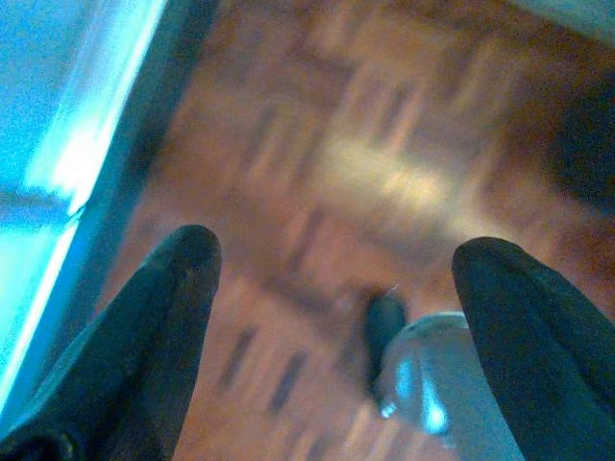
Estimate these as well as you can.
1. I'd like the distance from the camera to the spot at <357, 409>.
~64.9 cm
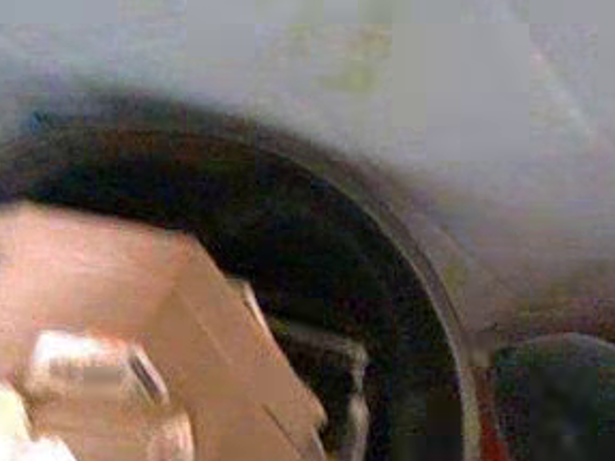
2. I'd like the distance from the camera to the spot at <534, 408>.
~9.8 cm
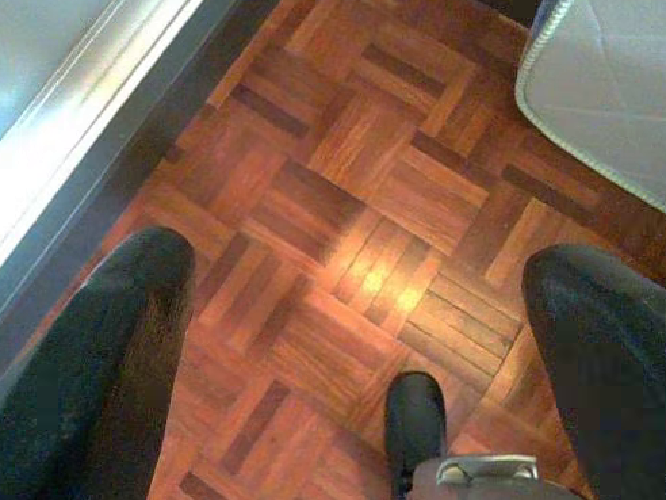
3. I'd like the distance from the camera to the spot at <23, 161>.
~57.5 cm
